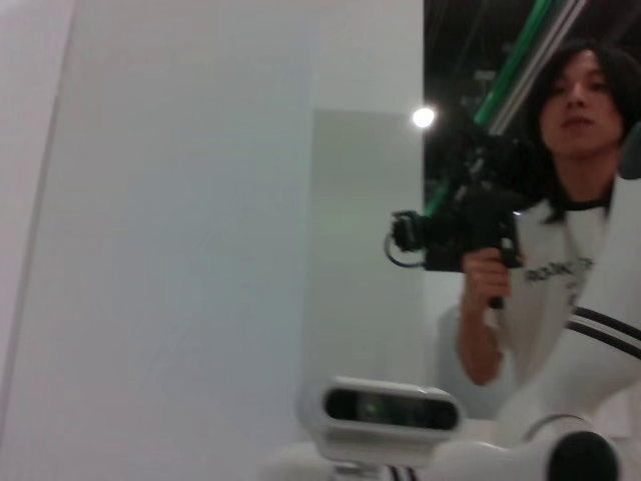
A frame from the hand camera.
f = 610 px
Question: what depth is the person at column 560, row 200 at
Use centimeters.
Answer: 111.4 centimeters

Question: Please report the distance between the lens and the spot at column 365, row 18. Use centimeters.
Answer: 212.3 centimeters

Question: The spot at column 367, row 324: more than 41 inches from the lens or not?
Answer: yes

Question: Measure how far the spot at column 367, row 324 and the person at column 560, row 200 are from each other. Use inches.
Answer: 29.5 inches

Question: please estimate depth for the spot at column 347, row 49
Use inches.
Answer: 80.9 inches

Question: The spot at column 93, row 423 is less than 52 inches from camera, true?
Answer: yes

